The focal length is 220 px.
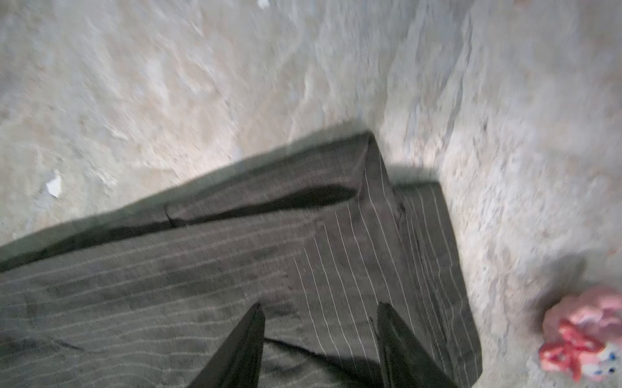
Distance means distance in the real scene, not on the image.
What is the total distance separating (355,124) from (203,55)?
0.134 m

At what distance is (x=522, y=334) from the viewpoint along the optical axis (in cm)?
18.8

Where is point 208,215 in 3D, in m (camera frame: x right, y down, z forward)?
(-0.089, 0.019, 0.177)

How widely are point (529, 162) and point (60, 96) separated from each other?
393mm

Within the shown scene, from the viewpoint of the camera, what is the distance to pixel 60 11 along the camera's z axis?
18.0 centimetres

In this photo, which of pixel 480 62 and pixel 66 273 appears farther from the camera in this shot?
pixel 66 273

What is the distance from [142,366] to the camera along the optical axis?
0.698 ft

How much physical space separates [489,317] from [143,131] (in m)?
0.336

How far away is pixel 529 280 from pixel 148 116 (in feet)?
1.137

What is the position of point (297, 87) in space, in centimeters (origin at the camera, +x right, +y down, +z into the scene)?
(-1.6, -7.7, 17.4)

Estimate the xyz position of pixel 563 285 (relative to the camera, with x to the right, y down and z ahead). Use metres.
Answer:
(0.201, 0.073, 0.178)

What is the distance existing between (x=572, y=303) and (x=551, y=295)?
2.5 centimetres

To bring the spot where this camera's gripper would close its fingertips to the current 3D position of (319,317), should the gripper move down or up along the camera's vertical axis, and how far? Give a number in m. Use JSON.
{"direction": "down", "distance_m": 0.053}

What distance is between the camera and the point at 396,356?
7.1 cm

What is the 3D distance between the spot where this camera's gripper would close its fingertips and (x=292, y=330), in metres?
0.123

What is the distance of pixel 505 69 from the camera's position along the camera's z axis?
15.9cm

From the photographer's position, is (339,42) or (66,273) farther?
(66,273)

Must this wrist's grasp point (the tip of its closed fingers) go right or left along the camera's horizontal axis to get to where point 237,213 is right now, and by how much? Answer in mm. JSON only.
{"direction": "left", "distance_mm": 63}

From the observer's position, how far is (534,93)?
0.525 feet

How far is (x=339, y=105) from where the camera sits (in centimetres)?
17.3

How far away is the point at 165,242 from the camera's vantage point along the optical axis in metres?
0.182

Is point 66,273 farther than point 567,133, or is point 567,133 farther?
point 66,273

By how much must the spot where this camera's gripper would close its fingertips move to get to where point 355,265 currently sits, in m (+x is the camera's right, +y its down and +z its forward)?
(0.033, 0.008, 0.088)

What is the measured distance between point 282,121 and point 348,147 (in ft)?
0.195

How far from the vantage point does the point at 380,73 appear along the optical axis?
6.58 inches
